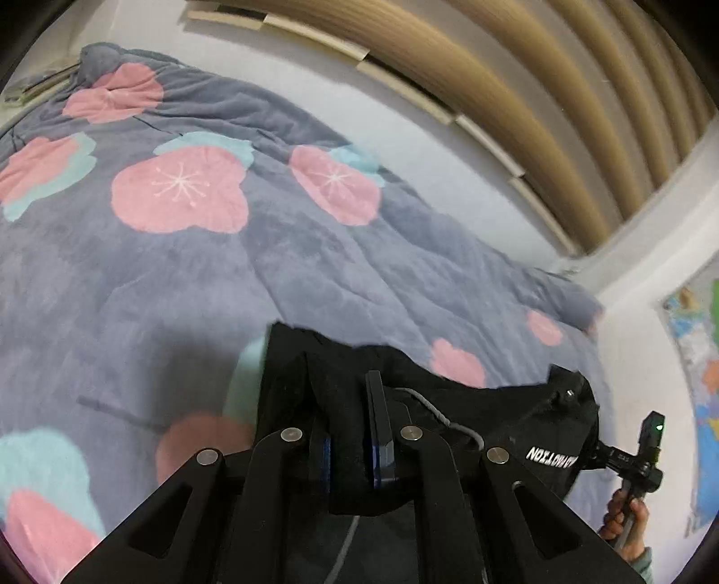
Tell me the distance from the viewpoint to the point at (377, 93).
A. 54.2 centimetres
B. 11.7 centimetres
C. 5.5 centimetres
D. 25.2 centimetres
A
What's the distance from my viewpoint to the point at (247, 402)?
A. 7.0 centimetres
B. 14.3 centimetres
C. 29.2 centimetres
C
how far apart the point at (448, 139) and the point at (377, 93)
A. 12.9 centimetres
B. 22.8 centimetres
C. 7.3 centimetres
B
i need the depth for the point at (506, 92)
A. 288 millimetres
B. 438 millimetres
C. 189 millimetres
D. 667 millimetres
B
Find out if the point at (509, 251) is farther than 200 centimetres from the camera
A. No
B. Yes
A
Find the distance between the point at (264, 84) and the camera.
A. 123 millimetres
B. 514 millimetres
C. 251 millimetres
B
